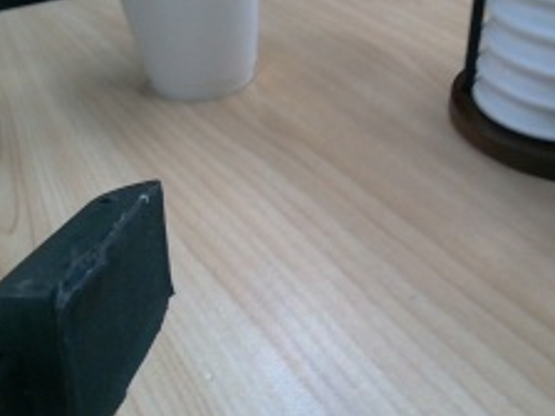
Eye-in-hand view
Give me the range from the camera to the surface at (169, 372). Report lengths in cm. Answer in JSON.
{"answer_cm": 16.8}
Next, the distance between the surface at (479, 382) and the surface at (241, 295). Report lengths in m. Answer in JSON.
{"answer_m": 0.081}
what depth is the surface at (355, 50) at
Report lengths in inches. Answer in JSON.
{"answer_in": 12.9}
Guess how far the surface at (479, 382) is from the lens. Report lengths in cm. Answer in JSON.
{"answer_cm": 15.7}
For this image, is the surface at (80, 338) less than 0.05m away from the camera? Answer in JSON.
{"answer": false}
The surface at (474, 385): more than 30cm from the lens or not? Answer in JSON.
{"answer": false}
